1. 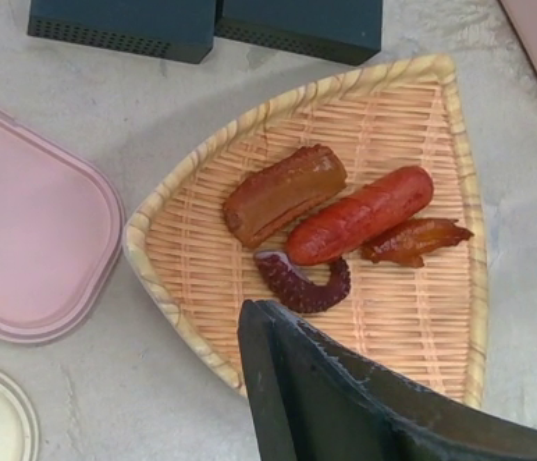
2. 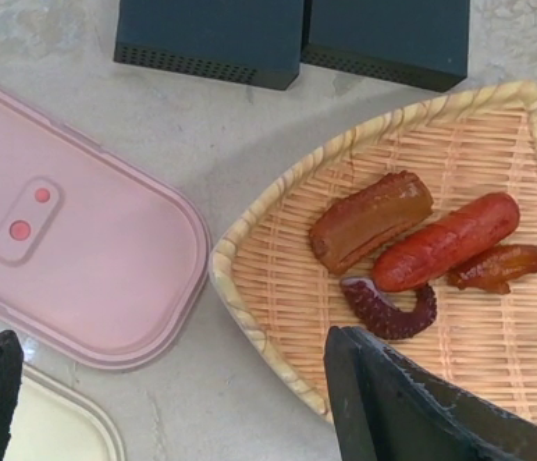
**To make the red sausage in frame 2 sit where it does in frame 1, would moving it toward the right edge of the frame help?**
no

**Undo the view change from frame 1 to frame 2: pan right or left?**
right

